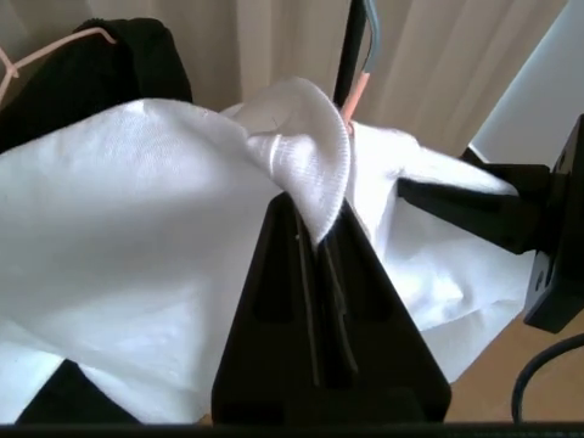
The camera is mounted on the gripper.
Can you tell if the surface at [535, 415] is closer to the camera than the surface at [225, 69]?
No.
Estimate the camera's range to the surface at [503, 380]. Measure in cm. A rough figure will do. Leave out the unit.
125
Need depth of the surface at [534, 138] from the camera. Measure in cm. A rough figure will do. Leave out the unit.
141
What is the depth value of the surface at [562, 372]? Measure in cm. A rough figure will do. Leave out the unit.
126
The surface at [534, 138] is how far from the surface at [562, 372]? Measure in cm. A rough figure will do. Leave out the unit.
78
